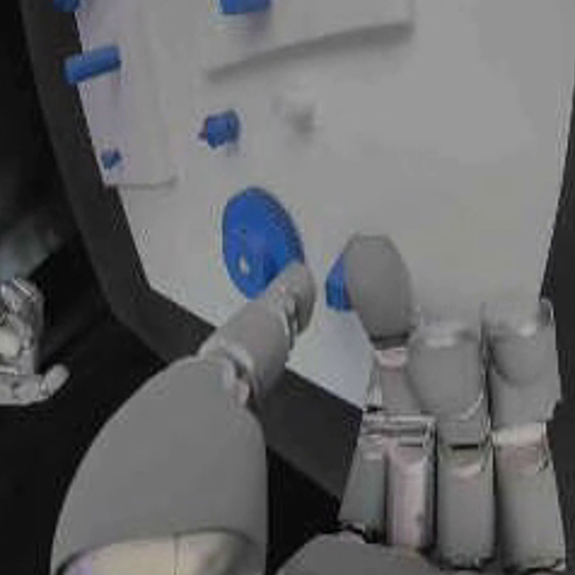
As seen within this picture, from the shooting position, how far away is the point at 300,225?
0.572ft

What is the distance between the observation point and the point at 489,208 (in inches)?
4.11

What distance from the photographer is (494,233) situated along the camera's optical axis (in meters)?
0.107

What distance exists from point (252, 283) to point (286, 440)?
19.1 cm

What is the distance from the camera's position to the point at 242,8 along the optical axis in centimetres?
11.4

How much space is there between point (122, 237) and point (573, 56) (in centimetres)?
47.9

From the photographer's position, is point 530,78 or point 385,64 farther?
point 385,64

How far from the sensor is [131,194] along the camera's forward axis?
32.4 cm

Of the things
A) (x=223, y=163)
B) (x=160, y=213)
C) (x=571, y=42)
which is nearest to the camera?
(x=571, y=42)

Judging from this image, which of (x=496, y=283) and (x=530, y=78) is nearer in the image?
(x=530, y=78)

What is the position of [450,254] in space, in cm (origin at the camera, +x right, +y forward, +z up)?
(6.5, 12.3, 1.2)

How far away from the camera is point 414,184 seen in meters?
0.122

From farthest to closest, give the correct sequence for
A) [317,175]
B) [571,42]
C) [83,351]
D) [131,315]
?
[83,351]
[131,315]
[317,175]
[571,42]

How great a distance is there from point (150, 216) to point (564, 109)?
1.041 ft

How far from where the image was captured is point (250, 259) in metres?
0.184

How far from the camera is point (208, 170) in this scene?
0.212 metres

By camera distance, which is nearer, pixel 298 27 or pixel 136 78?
pixel 298 27

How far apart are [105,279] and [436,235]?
66.0cm

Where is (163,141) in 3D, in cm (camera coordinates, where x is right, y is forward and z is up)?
(-9.1, 22.7, 8.6)

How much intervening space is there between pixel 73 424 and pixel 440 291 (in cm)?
107.6

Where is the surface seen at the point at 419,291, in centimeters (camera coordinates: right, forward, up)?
(5.9, 14.1, 0.0)

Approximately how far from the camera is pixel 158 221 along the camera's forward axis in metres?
0.300

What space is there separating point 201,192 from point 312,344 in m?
0.115
